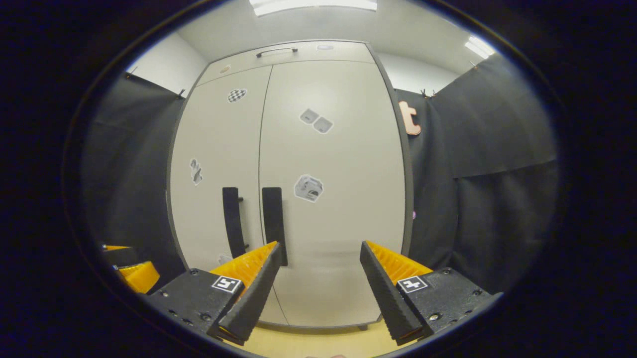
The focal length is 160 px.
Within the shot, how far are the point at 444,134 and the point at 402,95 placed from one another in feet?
1.379

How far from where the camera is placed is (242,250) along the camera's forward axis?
0.756 ft

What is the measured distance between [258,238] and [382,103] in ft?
1.241

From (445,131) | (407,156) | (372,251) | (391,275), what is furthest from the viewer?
(445,131)

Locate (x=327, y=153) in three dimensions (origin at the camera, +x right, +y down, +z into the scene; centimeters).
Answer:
(1.3, -5.5, 26.1)

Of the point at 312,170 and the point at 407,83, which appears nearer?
the point at 312,170

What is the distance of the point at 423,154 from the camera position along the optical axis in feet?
2.615

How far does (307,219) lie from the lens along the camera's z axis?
0.259 metres

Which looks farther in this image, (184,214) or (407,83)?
(407,83)

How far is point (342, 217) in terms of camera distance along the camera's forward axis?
256mm

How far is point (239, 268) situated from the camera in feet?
0.295

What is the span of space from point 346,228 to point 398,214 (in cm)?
9.7

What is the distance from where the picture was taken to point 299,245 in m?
0.258

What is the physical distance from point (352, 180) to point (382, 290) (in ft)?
0.659

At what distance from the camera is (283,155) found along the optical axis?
0.263 m

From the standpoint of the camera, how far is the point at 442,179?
2.541 ft

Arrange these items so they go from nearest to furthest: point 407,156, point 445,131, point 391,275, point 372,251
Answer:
1. point 391,275
2. point 372,251
3. point 407,156
4. point 445,131

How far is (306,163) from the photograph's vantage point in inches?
10.30

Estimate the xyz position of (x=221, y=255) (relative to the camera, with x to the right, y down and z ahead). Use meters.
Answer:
(-0.211, 0.178, 0.261)

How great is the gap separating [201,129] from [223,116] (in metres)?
0.068

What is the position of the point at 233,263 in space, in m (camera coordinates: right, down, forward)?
(-0.066, 0.071, 0.096)

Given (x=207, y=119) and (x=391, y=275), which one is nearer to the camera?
(x=391, y=275)

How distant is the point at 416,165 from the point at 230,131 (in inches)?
35.95
